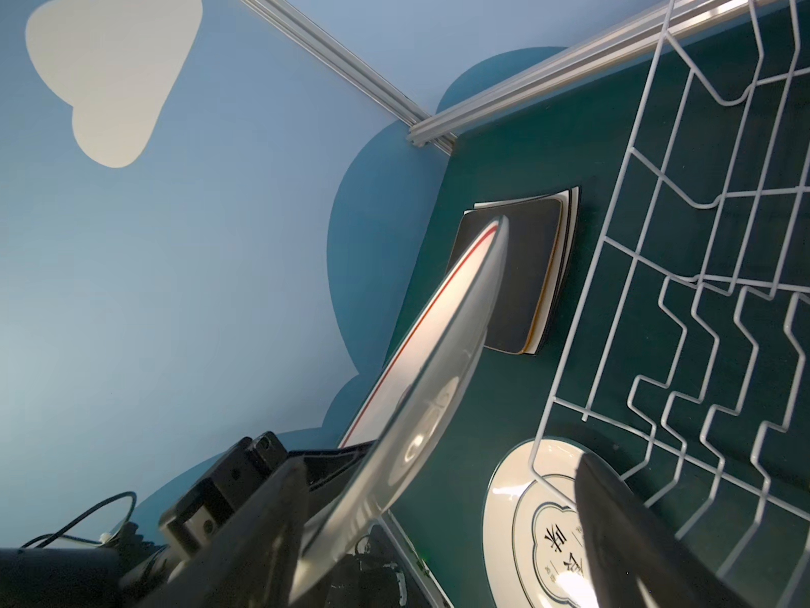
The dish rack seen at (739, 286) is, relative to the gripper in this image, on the right.
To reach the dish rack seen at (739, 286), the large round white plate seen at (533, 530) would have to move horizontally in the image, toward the right.
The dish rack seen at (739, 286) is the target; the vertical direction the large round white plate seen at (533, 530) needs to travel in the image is up.
